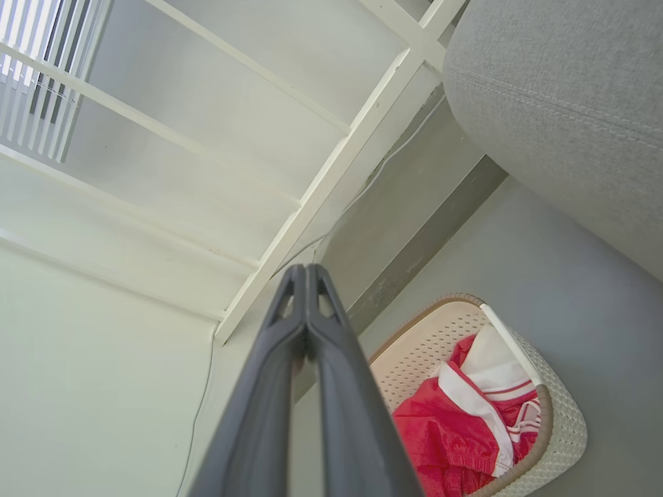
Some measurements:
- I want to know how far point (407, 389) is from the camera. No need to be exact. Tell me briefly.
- Roughly 57cm from the viewpoint.
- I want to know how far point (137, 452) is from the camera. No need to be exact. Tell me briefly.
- Roughly 78cm from the viewpoint.
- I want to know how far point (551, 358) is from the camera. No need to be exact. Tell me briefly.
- Roughly 47cm from the viewpoint.
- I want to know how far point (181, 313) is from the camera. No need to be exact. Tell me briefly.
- Roughly 89cm from the viewpoint.
